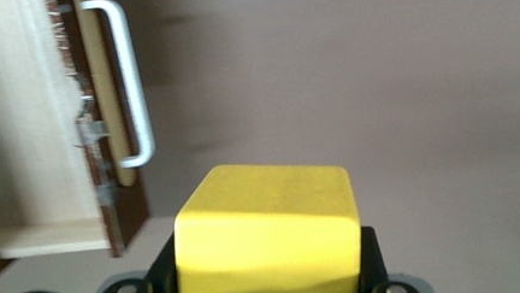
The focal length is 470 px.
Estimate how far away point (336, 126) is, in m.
0.592
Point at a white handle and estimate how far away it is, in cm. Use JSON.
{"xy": [122, 41], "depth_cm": 43.4}
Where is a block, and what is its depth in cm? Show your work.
Pixel: (266, 236)
Endpoints: (177, 267), (359, 267)
Size in pixels = 359 − 177 = 182 px
True size ≈ 4.8 cm
Depth = focal length × true size ÷ size in pixels = 470 × 4.8 ÷ 182 = 12.4 cm
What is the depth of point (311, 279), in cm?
11.9
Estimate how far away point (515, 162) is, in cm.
57.8
